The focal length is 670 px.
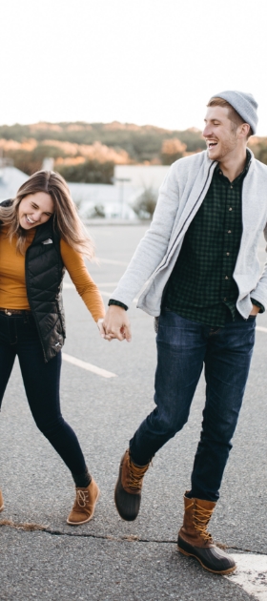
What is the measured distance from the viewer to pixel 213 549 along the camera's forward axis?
280 centimetres

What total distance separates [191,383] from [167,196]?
0.79 metres

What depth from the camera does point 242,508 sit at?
3.36 metres

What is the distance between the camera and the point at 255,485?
12.0 ft

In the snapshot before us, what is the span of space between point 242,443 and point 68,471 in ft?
3.96

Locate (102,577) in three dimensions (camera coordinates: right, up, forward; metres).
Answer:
(-0.12, -1.10, 2.66)

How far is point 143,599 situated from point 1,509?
3.24 ft

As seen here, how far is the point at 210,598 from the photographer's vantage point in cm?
255

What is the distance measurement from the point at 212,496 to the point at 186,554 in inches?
10.6

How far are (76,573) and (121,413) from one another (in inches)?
85.2

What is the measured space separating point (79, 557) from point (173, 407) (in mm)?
745

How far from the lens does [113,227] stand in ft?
79.9

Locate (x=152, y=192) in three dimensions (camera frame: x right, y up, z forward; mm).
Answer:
(816, 4747, 29406)

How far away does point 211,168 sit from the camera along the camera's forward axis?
272 centimetres

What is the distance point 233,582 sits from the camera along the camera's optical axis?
268 centimetres

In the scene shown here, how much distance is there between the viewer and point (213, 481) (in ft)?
9.43

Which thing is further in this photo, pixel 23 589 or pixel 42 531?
pixel 42 531

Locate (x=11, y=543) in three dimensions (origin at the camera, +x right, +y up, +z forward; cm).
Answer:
(-53, -105, 291)

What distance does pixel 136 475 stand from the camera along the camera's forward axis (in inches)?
119
